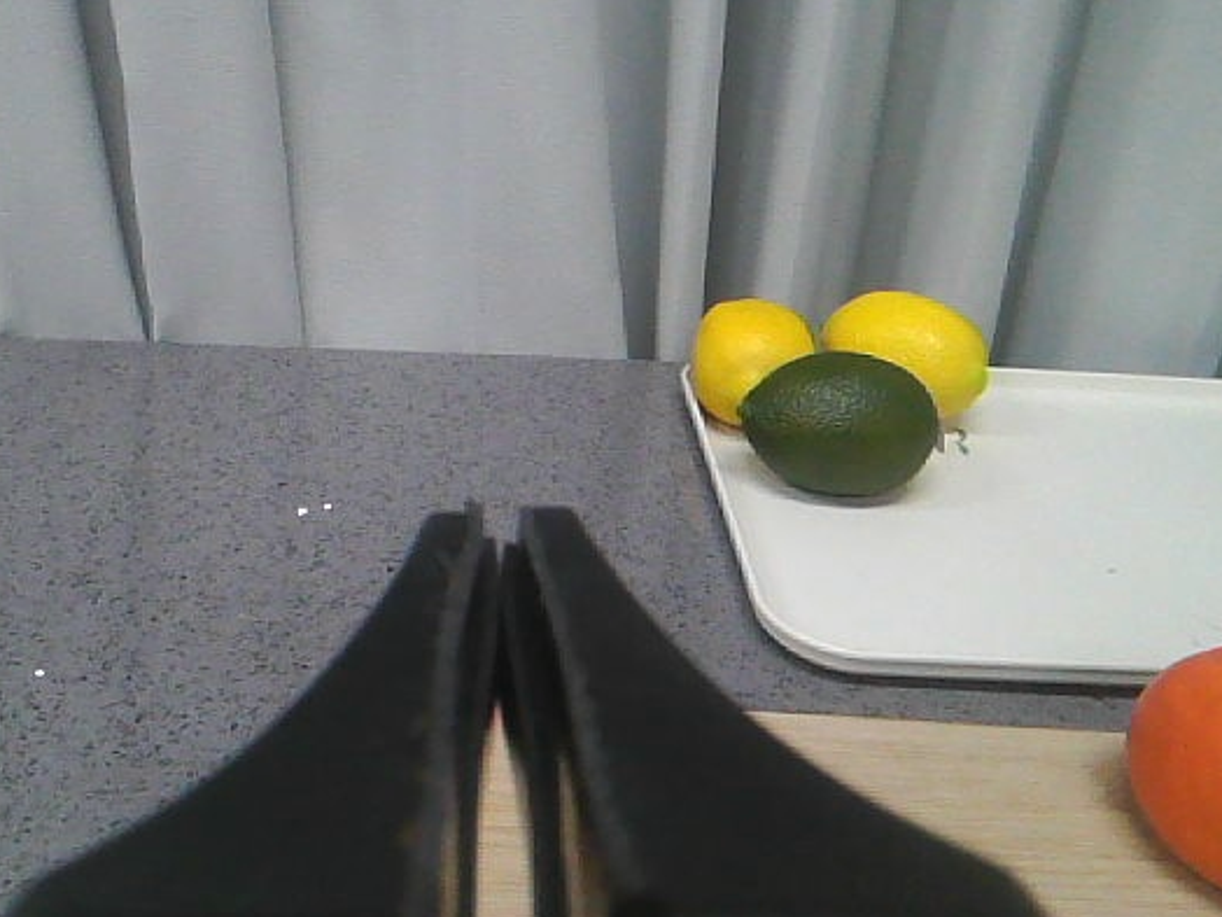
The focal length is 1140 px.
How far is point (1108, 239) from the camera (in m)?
0.68
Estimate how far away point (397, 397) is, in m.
0.62
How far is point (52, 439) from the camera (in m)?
0.56
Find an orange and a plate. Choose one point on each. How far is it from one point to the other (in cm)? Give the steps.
Orange: at (1188, 710), depth ≈ 31.9 cm
Plate: at (1064, 544), depth ≈ 50.6 cm
Gap in the image plane ≈ 5.8 cm
Depth gap = 50.6 - 31.9 = 18.7 cm
Straight-line distance = √(gap in the image plane² + depth gap²) = √(5.8² + 18.7²) = 19.6 cm
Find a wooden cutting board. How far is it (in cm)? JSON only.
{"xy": [1034, 801], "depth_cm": 34.6}
